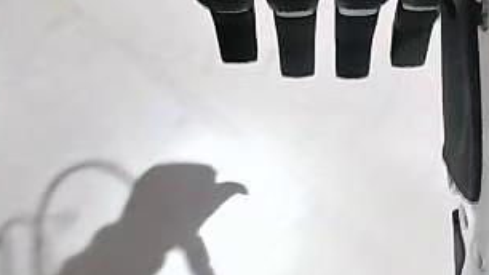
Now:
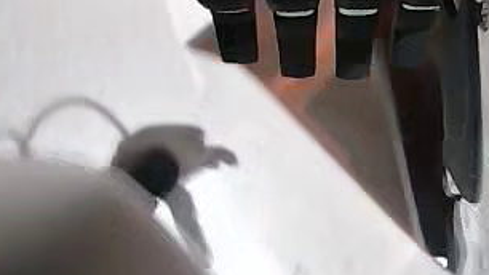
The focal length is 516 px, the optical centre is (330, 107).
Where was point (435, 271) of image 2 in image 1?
out of view
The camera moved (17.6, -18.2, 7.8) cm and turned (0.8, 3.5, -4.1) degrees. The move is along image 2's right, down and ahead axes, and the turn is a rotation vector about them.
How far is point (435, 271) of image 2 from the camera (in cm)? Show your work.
Match in image 1: out of view, so can't triangulate
Depth ≈ 67.3 cm
